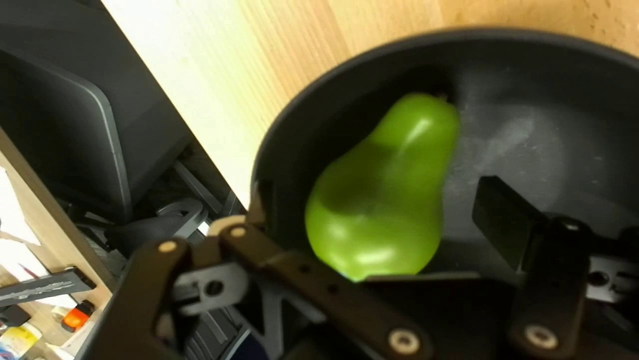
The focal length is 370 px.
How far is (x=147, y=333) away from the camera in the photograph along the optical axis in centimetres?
7.5

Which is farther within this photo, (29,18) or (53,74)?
(29,18)

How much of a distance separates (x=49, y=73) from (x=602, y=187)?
1.122 m

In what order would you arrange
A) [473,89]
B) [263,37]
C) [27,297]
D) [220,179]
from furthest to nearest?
[220,179] → [27,297] → [263,37] → [473,89]

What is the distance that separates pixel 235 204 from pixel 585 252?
145.6 cm

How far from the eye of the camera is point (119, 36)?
1.073 m

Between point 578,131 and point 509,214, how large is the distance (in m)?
0.056

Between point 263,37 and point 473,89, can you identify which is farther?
point 263,37

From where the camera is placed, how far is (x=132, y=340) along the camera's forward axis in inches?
2.86

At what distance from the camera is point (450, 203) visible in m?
0.201

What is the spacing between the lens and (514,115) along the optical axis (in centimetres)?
16.1

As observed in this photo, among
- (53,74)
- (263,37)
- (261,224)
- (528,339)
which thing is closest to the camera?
(528,339)

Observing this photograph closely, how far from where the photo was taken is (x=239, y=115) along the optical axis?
0.220 metres

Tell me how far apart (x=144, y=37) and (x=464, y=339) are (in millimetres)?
221

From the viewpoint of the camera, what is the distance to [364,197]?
14.2 cm

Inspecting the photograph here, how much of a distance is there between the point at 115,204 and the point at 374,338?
4.231 feet

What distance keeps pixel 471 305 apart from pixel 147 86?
1150 mm

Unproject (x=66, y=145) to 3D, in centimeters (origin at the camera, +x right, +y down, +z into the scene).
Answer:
(-74.2, -10.6, 107.1)

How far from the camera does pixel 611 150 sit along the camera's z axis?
15.2cm

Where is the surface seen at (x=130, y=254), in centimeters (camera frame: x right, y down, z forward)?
(-67.6, 25.6, 129.8)

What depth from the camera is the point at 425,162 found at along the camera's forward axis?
14.2 cm

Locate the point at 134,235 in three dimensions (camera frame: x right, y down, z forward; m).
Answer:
(-0.616, 0.175, 1.208)

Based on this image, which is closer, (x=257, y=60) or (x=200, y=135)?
(x=257, y=60)
